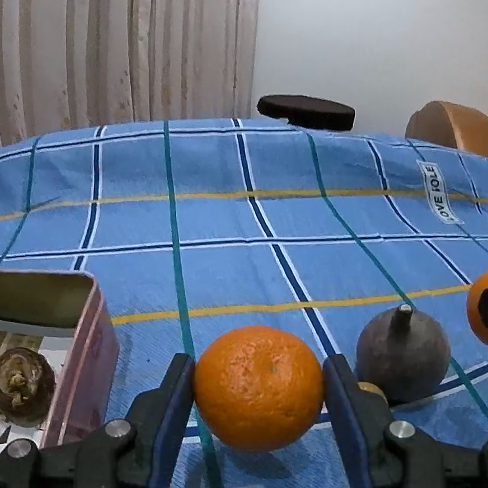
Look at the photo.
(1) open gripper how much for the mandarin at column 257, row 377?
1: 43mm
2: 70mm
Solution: 1
